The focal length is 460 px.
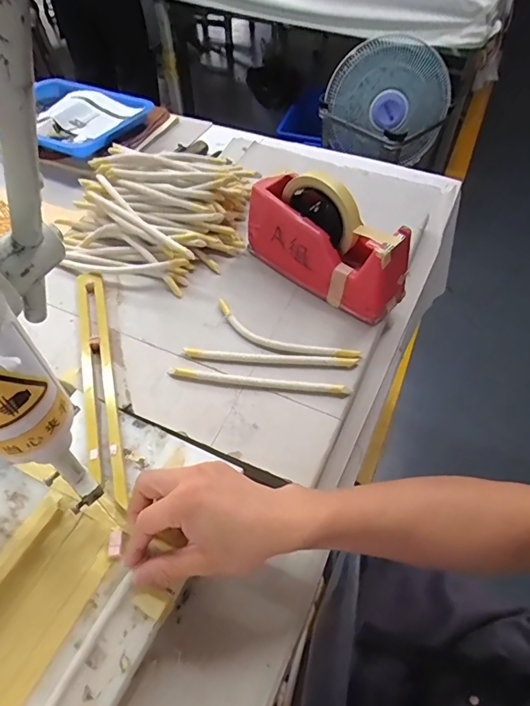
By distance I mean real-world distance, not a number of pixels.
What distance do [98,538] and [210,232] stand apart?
376mm

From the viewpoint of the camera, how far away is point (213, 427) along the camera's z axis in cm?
45.1

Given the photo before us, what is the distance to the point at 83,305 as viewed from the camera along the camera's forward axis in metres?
0.543

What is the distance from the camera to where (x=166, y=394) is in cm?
47.5

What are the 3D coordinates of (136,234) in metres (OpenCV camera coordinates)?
(-0.161, -0.149, 0.575)

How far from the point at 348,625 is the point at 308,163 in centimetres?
66.6

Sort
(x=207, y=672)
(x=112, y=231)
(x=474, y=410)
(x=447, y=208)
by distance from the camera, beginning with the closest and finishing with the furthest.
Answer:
(x=207, y=672) → (x=112, y=231) → (x=447, y=208) → (x=474, y=410)

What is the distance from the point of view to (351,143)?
1.543 m

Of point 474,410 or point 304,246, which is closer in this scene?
point 304,246

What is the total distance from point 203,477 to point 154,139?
725 mm

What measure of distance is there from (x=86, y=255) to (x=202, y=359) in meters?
0.225

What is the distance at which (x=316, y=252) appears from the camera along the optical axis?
51.0cm

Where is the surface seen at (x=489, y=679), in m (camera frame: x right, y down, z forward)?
(0.214, 0.312, 0.438)

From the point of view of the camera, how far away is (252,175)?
0.621 meters

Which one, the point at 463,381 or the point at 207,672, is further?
the point at 463,381

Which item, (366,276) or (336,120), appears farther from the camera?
(336,120)

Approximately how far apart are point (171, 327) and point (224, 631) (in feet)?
1.025

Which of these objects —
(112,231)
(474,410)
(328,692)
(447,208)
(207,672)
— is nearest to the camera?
(207,672)

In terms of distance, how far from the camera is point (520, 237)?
105.4cm

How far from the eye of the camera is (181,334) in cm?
52.4

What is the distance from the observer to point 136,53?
170.7 centimetres

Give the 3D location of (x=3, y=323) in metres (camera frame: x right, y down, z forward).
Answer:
(-0.128, -0.015, 0.225)

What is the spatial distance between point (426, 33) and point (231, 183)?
1.429 meters
